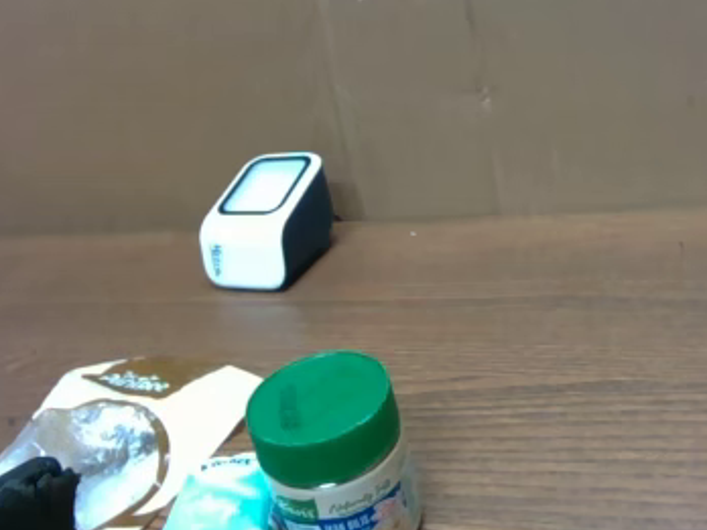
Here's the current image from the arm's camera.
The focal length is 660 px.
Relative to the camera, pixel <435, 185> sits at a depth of 25.8 inches.
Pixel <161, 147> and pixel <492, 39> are 15.8 inches apart.
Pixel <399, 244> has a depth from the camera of 24.7 inches.
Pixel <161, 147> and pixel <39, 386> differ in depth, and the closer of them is pixel <39, 386>.
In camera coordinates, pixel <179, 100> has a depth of 28.8 inches.
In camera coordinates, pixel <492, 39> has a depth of 22.3 inches.
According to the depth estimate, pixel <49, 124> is 32.6 inches from the camera.
